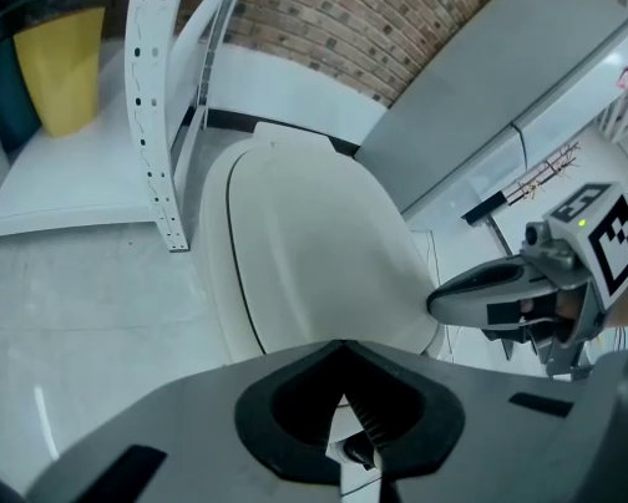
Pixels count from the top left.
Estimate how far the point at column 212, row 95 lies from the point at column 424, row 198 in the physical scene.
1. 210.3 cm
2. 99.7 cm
2
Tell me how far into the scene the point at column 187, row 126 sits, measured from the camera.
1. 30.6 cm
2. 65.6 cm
2
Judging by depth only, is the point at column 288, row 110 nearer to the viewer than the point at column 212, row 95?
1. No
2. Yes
1
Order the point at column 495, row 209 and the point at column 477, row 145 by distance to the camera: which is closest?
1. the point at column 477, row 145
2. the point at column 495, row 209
1
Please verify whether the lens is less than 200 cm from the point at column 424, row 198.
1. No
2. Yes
2
